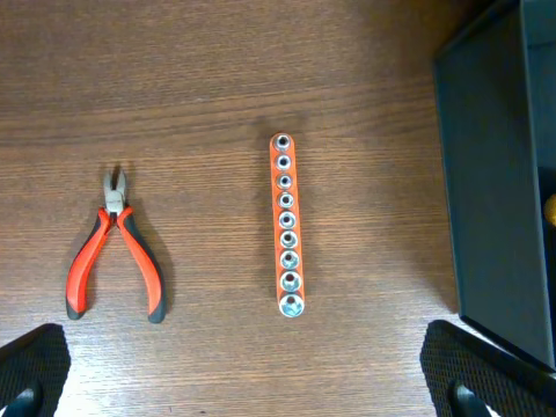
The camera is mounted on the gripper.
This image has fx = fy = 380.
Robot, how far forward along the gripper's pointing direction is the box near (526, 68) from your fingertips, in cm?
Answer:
Approx. 11.4 cm
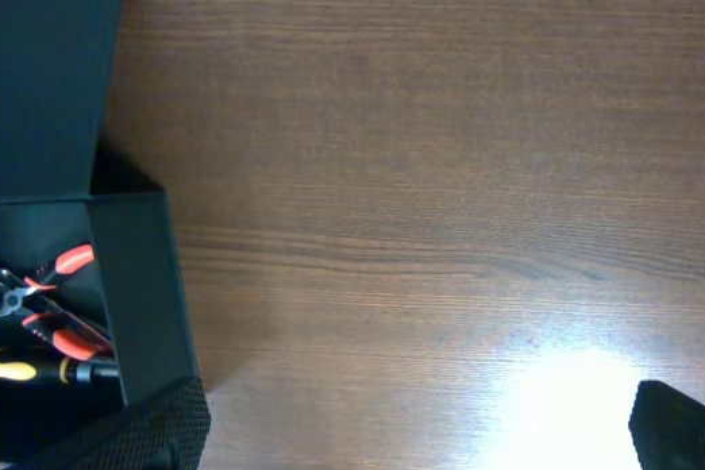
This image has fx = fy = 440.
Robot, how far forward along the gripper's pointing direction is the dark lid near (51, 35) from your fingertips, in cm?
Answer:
Approx. 25.0 cm
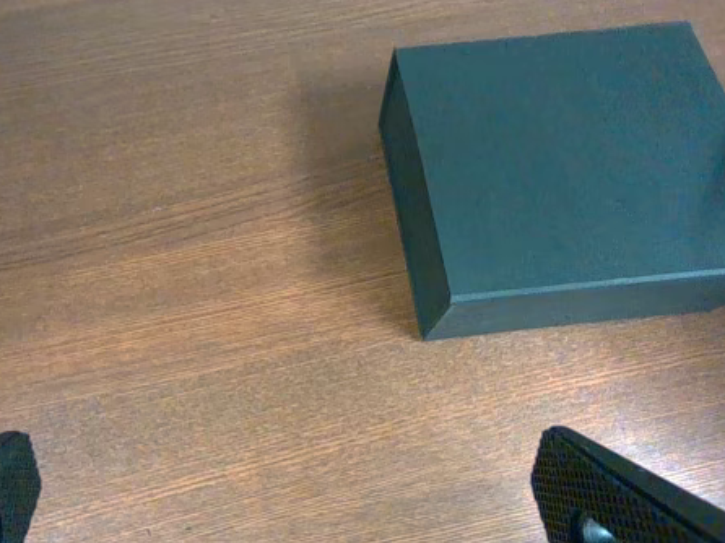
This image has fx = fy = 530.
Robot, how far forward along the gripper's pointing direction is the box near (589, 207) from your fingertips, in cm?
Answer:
Approx. 21.9 cm
